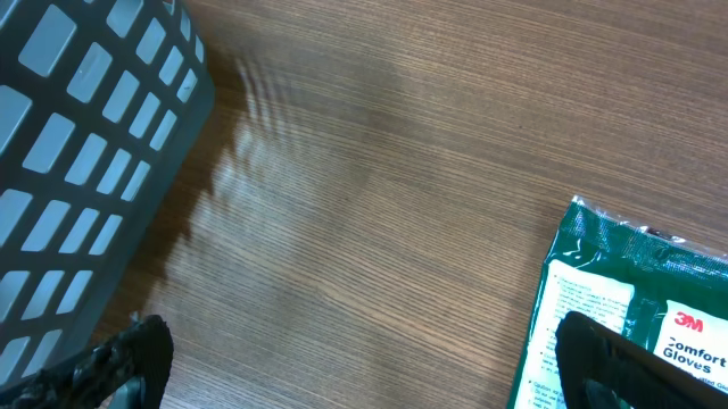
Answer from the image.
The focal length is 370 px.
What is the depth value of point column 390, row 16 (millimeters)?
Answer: 308 mm
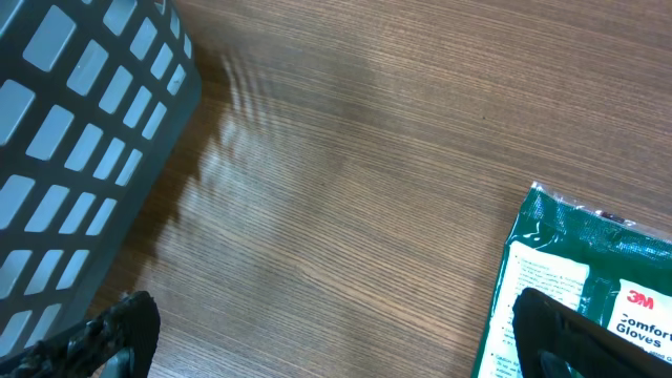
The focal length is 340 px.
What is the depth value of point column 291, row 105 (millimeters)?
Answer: 291 mm
